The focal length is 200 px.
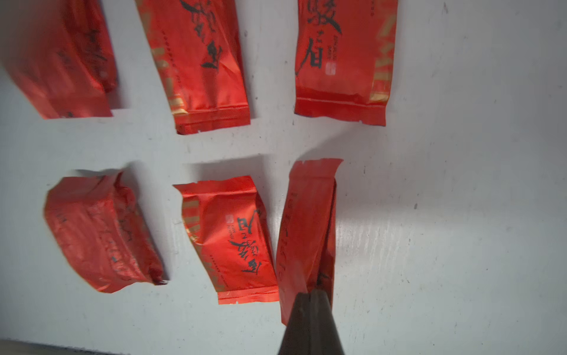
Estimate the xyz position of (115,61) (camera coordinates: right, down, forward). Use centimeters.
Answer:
(-11.7, -7.5, 13.0)

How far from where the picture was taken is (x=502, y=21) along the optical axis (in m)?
0.11

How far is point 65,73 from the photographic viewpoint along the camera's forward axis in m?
0.12

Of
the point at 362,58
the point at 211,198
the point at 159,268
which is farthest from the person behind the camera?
the point at 159,268

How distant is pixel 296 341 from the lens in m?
0.06

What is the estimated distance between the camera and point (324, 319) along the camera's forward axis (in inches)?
2.78

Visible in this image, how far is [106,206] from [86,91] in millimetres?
69

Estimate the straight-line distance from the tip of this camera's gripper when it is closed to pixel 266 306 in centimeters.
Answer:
9.2

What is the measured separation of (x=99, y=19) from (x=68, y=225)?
12.6 centimetres

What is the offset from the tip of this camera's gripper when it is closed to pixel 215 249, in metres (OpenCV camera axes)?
(-0.057, -0.010, 0.039)

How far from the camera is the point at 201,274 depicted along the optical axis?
6.52 inches

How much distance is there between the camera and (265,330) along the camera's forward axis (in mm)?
175

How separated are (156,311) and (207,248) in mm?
106

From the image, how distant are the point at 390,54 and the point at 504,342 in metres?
0.22

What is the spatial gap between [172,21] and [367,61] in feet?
0.36

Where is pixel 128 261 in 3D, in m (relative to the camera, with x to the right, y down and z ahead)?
(-0.119, 0.053, 0.143)

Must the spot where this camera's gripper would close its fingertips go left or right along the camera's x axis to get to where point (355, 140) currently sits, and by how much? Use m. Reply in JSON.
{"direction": "right", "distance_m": 0.036}

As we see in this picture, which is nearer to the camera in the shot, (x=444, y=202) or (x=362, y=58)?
(x=362, y=58)

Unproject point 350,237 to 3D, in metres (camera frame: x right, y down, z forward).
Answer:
(0.043, 0.038, 0.149)

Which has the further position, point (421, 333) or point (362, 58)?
point (421, 333)

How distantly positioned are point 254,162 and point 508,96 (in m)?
0.16

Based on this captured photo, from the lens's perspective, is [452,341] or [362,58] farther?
[452,341]

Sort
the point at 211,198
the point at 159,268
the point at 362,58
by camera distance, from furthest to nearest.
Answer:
the point at 159,268, the point at 211,198, the point at 362,58

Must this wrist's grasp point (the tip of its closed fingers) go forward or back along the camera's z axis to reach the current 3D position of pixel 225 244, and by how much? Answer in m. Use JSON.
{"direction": "forward", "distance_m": 0.038}

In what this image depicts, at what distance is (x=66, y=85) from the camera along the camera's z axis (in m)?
0.12

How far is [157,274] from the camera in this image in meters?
0.16

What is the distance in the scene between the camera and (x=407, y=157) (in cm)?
13.2
